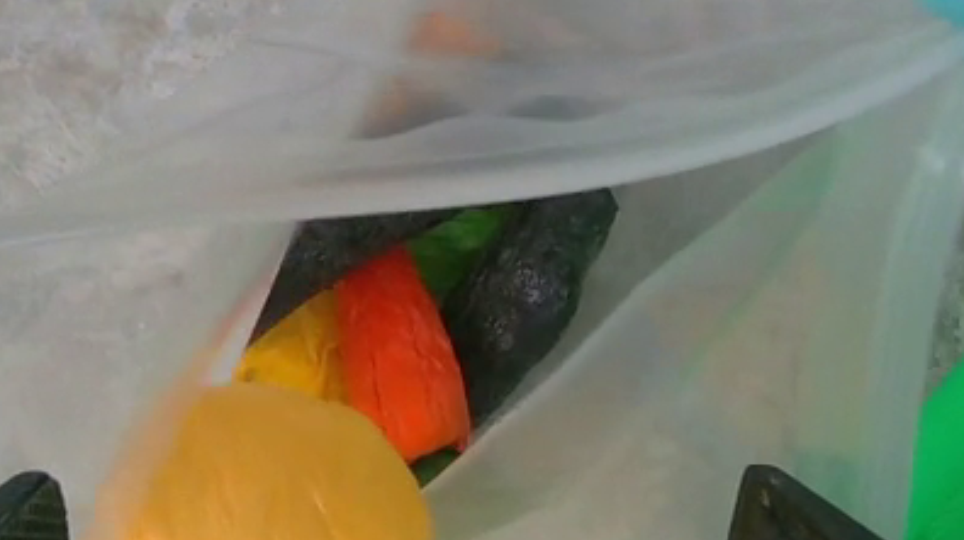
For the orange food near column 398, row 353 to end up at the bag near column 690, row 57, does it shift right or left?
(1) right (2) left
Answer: 1
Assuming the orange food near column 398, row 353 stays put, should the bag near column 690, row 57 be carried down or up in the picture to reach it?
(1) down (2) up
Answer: 1
